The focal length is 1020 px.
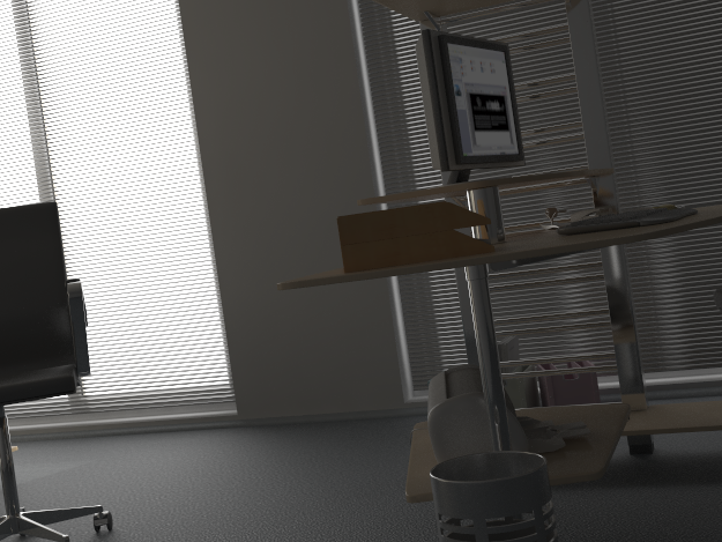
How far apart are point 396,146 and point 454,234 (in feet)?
7.64

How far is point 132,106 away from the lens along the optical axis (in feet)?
16.1

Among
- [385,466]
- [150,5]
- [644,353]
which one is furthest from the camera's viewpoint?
[150,5]

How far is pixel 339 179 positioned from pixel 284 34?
0.68 m

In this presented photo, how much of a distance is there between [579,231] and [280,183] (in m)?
2.30

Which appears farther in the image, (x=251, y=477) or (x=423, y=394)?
(x=423, y=394)

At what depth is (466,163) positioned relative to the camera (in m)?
2.74

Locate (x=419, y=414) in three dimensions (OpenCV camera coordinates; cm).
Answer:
(25, 60, 434)

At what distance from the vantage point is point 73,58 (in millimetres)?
4866

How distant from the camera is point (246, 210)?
15.0 feet

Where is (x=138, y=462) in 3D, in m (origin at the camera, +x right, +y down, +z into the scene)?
(-0.91, 0.78, 4.15)

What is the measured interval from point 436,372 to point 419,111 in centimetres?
111

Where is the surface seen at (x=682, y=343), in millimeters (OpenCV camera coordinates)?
(1248, 281, 4057)

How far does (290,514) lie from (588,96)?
5.14 feet

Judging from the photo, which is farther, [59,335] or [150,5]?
[150,5]

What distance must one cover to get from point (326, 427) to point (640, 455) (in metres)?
1.53

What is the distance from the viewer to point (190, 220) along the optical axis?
4729 mm

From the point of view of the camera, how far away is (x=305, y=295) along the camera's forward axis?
4500 millimetres

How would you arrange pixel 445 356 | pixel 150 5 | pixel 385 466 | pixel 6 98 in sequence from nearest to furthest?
pixel 385 466 → pixel 445 356 → pixel 150 5 → pixel 6 98

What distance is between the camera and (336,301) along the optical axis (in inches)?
175

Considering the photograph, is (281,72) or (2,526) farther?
(281,72)

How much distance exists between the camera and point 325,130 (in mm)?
4400

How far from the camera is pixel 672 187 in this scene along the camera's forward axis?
4013 millimetres
